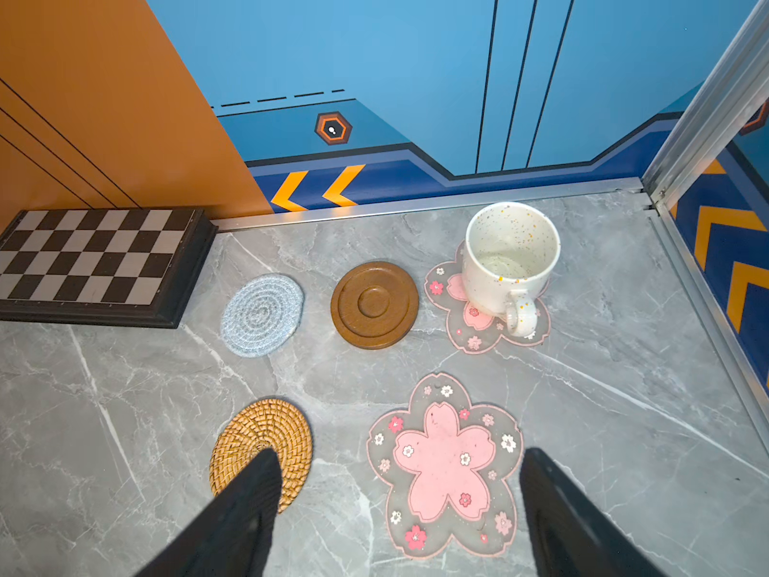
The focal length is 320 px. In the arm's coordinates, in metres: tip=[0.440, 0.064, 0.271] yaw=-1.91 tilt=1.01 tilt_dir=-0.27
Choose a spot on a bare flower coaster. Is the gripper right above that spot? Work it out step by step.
Bare flower coaster: at (443, 464)
Spot straight below the gripper: (431, 483)
Offset right in the picture ≈ 0.013 m
Offset up in the picture ≈ 0.015 m
Picture right, in the arm's axes = (cos(yaw), sin(yaw)) = (cos(-1.91), sin(-1.91)) = (-0.333, -0.943)
Picture up, in the arm's axes = (-sin(yaw), cos(yaw)) = (0.943, -0.333)
Move = offset right * picture right + offset up * picture up = 0.013 * (-0.333, -0.943) + 0.015 * (0.943, -0.333) = (0.010, -0.017) m
New position = tip + move = (0.440, 0.064) + (0.010, -0.017) = (0.450, 0.047) m
Distance to move = sqrt(0.010^2 + (-0.017)^2) = 0.01972 m
Lined up (within 0.02 m)? 0.01972 < 0.02, so yes
